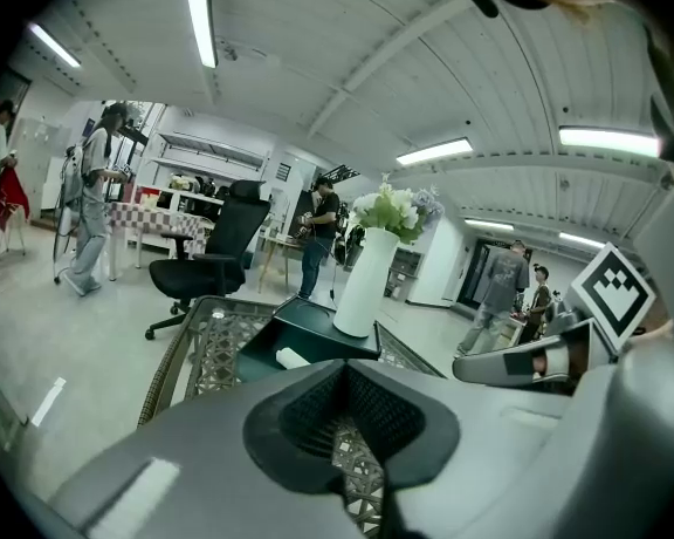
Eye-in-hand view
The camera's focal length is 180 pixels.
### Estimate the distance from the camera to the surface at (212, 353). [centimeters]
Roughly 28 cm.

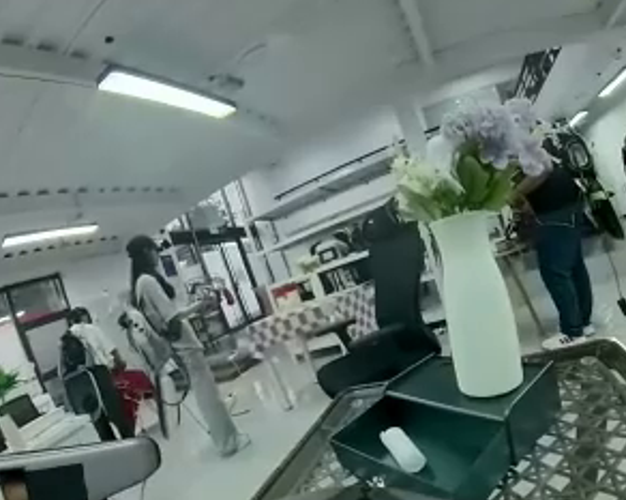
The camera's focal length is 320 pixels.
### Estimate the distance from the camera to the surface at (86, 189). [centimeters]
Roughly 376 cm.

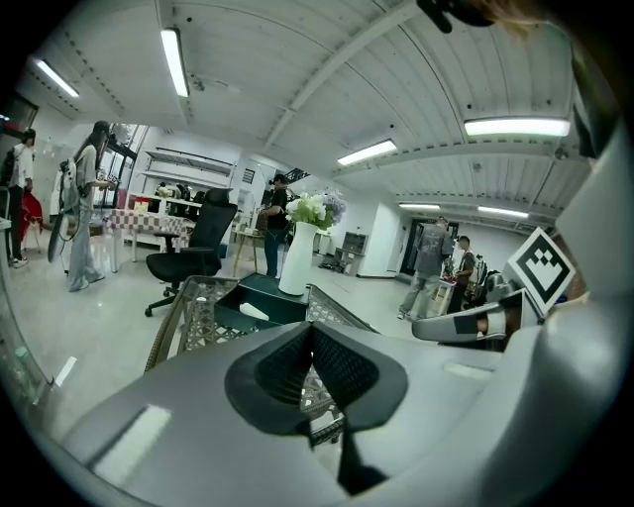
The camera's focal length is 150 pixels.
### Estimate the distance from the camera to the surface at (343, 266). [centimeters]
Roughly 454 cm.

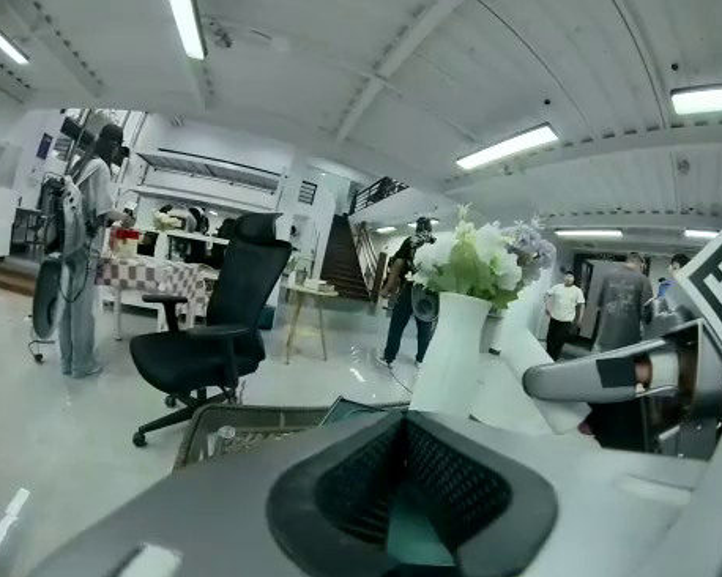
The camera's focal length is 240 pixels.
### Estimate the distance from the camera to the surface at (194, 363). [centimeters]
Roughly 86 cm.

